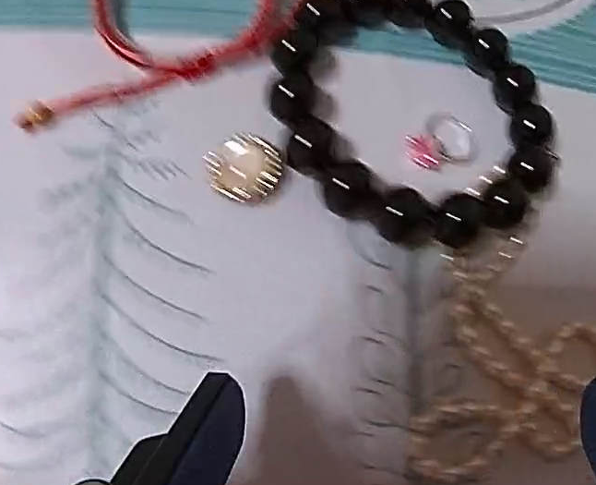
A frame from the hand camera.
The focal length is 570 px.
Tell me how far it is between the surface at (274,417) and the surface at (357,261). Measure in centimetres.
5 cm

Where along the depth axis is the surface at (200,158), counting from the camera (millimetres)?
158 mm

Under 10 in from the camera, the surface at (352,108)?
yep

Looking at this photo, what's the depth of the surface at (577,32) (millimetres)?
189 mm

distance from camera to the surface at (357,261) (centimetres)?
16 cm

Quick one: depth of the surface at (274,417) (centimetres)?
14 cm

